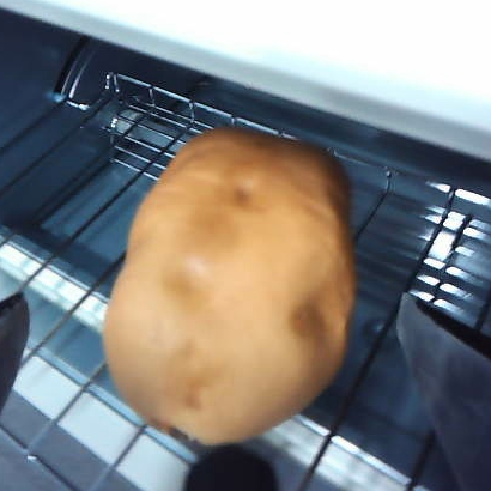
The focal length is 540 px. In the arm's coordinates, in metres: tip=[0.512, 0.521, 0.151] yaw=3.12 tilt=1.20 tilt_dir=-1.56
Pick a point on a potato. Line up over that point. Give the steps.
Potato: at (232, 282)
Going straight down, the gripper lands at: (223, 307)
Error right in the image ≈ 0.003 m
Error up in the image ≈ -0.005 m (measured in the arm's xy plane; from this camera angle, the point appears above the landing spot)
Image right, in the arm's axes = (cos(yaw), sin(yaw)) = (cos(3.12), sin(3.12)) = (-1.000, 0.022)
Image up, in the arm's axes = (-sin(yaw), cos(yaw)) = (-0.022, -1.000)
Move = error right × image right + error up × image up = 0.003 × (-1.000, 0.022) + (-0.005) × (-0.022, -1.000) = (-0.003, 0.005) m
Goal = tip + move = (0.512, 0.521) + (-0.003, 0.005) = (0.509, 0.526) m
Distance to move = √((-0.003)² + 0.005²) = 0.006 m
Lined up before moving (within 0.02 m)? 0.006 < 0.02, so yes
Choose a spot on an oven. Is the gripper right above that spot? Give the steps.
Oven: at (371, 25)
Going straight down, the gripper lands at: (223, 307)
Error right in the image ≈ 0.025 m
Error up in the image ≈ -0.009 m (measured in the arm's xy plane; from this camera angle, the point appears above the landing spot)
Image right, in the arm's axes = (cos(yaw), sin(yaw)) = (cos(3.12), sin(3.12)) = (-1.000, 0.022)
Image up, in the arm's axes = (-sin(yaw), cos(yaw)) = (-0.022, -1.000)
Move = error right × image right + error up × image up = 0.025 × (-1.000, 0.022) + (-0.009) × (-0.022, -1.000) = (-0.025, 0.010) m
Goal = tip + move = (0.512, 0.521) + (-0.025, 0.010) = (0.487, 0.531) m
Distance to move = √((-0.025)² + 0.010²) = 0.027 m
Lined up (within 0.02 m)? 0.027 ≥ 0.02, so no
